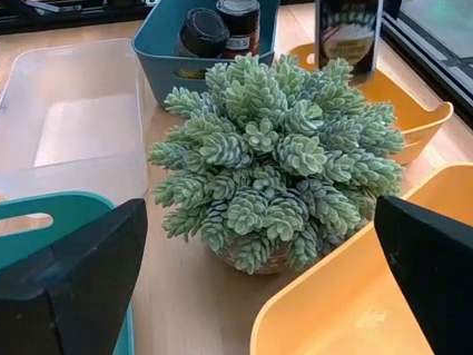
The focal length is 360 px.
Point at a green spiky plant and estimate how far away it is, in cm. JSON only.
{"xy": [276, 150], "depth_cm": 18.9}
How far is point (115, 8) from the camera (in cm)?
56.1
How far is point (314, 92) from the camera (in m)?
0.20
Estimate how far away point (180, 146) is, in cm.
22.9
